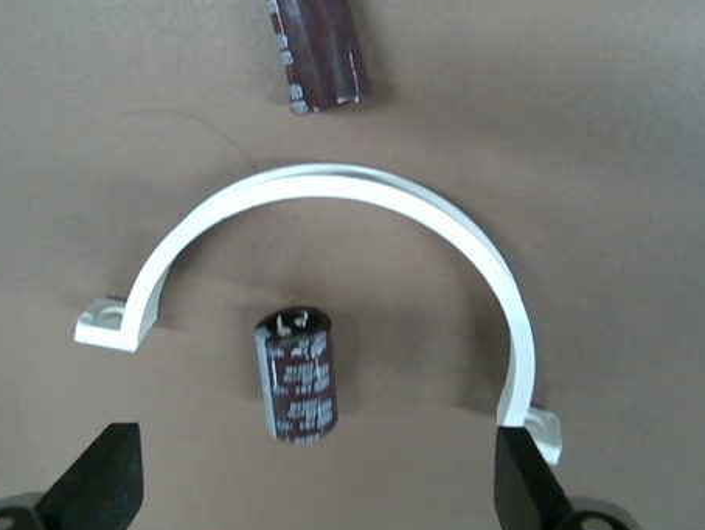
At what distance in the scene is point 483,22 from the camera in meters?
0.205

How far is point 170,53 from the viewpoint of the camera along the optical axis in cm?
21.7

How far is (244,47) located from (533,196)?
12.1 cm

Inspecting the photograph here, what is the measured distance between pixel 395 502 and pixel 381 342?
8.5 cm

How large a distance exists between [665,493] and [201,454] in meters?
0.212

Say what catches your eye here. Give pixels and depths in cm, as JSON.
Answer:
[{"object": "longer capacitor", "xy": [305, 5], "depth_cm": 18.2}, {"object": "short electrolytic capacitor", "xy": [298, 375], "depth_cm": 23.1}]

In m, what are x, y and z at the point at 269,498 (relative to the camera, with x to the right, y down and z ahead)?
(-0.039, 0.110, 0.292)

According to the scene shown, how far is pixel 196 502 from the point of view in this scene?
0.972 feet

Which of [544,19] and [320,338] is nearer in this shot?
[544,19]

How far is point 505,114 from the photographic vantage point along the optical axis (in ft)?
0.710

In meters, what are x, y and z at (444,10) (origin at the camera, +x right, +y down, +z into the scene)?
(0.032, -0.089, 0.204)

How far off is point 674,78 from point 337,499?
0.229m

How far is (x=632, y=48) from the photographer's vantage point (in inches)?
8.05

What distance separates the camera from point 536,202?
0.748ft

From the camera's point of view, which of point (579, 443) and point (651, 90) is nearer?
point (651, 90)

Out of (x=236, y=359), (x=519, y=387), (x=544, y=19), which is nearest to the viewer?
(x=544, y=19)

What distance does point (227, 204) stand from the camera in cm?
21.3

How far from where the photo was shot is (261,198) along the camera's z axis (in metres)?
0.211
